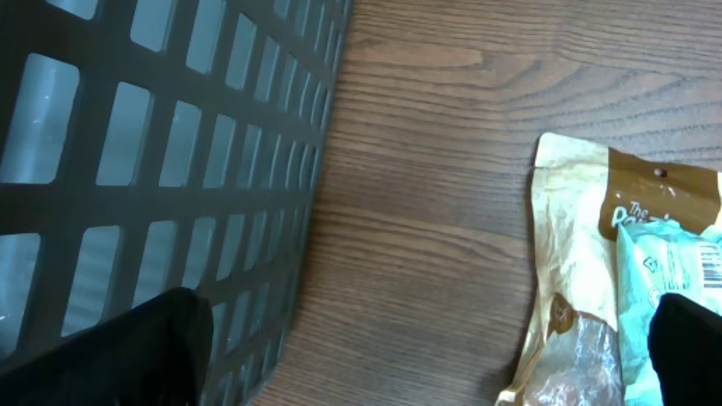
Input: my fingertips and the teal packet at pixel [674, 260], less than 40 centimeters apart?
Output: Yes
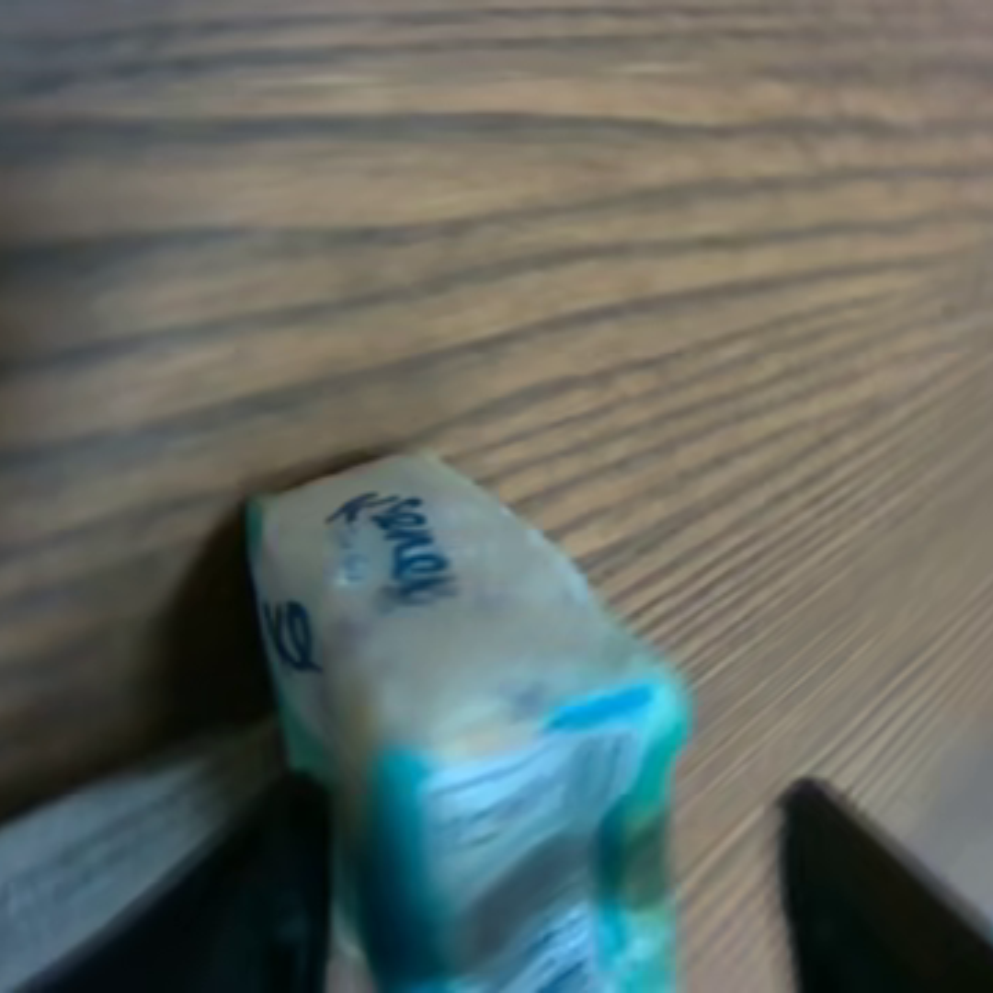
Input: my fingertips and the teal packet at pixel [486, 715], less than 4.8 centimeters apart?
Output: Yes
